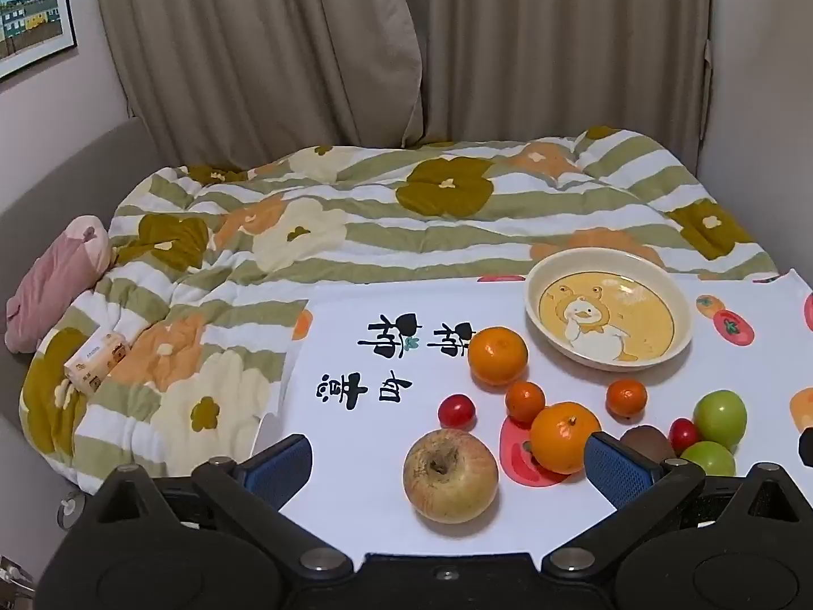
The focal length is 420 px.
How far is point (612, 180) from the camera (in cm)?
110.4
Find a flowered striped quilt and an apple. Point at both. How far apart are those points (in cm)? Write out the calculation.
Flowered striped quilt: at (221, 255), depth ≈ 96.4 cm
Apple: at (448, 468), depth ≈ 29.6 cm
Gap across the image ≈ 65.9 cm
Depth gap = 96.4 − 29.6 = 66.8 cm
Total distance = √(gap across the image² + depth gap²) = √(65.9² + 66.8²) = 93.8 cm
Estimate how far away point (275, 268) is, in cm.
92.8
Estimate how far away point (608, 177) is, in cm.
111.3
